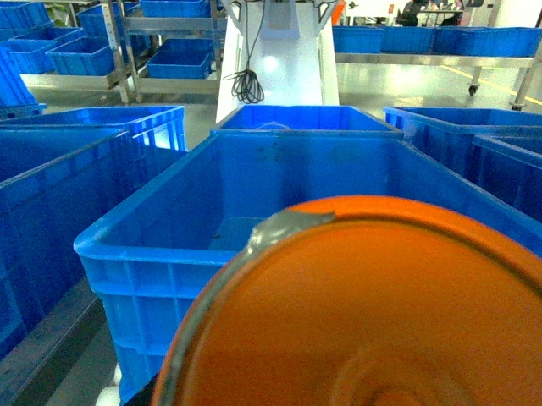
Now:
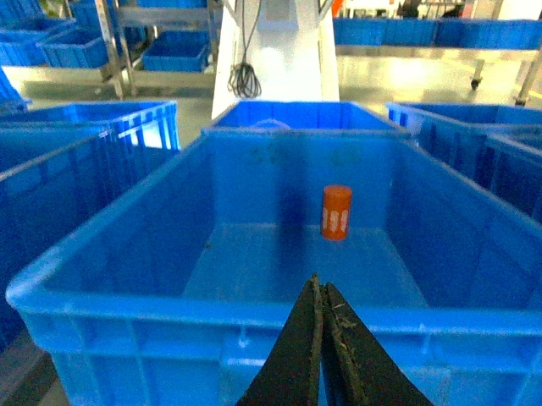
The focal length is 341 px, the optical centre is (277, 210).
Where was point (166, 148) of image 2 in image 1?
[174, 149]
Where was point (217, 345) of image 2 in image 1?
hidden
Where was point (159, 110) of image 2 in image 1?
[168, 114]
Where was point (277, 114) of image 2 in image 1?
[279, 117]
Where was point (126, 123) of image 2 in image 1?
[139, 125]
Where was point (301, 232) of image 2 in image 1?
hidden
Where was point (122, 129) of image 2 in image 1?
[136, 131]
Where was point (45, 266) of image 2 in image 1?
[98, 229]
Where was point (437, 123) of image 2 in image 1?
[429, 125]
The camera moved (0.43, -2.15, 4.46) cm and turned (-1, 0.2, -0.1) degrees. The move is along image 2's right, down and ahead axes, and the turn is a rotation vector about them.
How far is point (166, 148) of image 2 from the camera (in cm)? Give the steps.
In image 1: (174, 149)
Lens distortion: small
Without the rotation = (174, 149) rotated by (1, -0.2, 0.1) degrees = (172, 143)
Disparity in x = 172 − 166 = 6 px, too small to triangulate
Depth ≈ 90.3 cm
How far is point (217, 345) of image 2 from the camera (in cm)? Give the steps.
In image 1: hidden, so can't triangulate
Depth ≈ 16.4 cm
